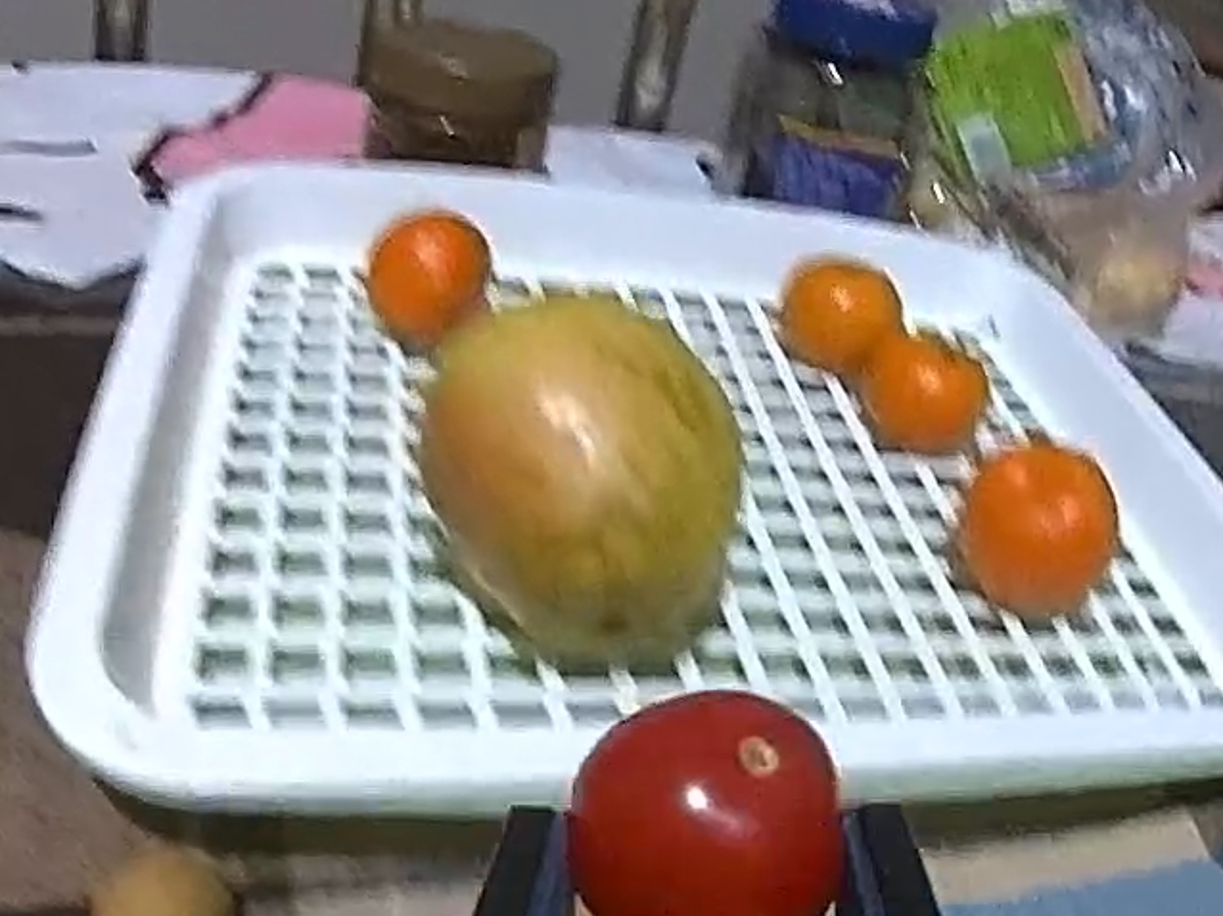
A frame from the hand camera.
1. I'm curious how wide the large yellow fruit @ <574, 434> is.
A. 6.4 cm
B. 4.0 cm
A.
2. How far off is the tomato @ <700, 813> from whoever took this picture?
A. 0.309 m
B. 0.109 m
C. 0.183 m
B.
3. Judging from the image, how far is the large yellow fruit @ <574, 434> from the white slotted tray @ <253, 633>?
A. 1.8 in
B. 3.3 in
B.
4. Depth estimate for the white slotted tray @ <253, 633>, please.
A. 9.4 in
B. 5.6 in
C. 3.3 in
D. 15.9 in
A.
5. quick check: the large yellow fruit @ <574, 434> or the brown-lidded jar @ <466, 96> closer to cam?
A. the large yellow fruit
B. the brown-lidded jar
A.
